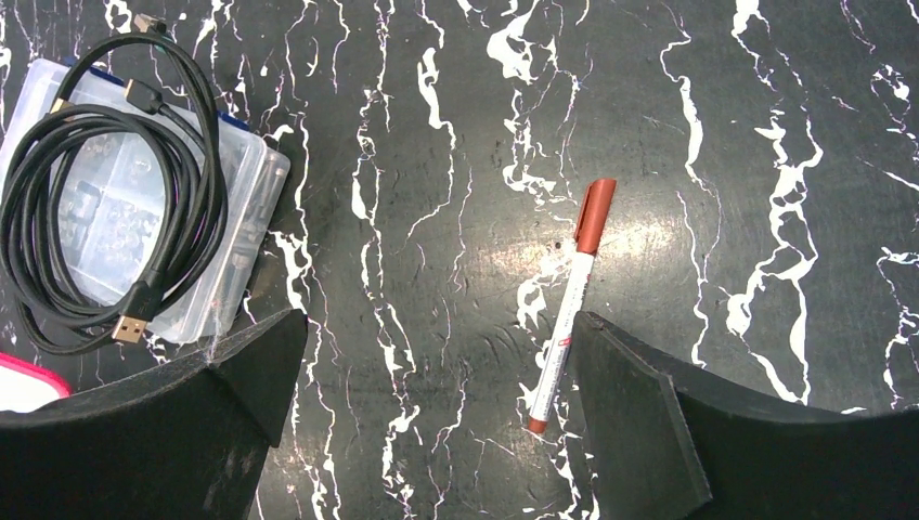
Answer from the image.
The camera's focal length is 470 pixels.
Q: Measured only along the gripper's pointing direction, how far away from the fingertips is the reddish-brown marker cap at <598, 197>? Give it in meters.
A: Roughly 0.106 meters.
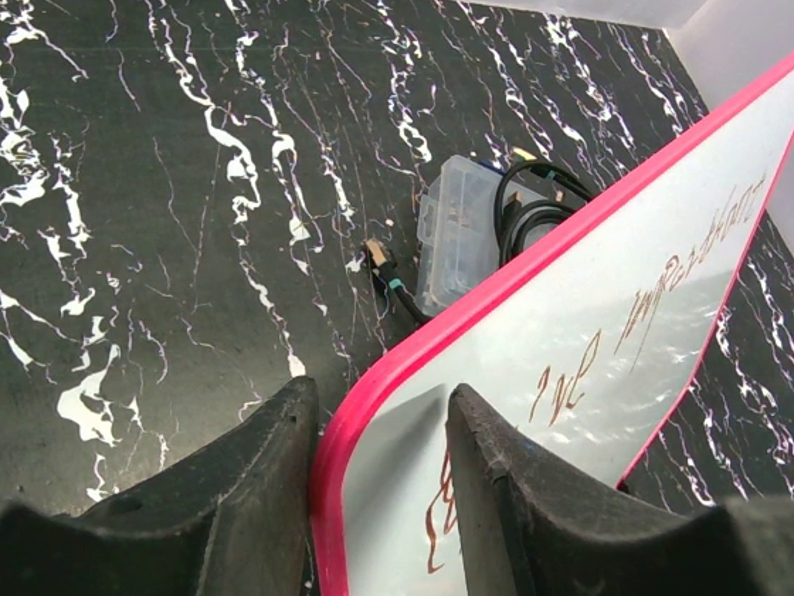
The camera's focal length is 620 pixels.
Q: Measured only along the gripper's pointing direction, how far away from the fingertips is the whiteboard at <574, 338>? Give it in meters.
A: Roughly 0.048 meters.
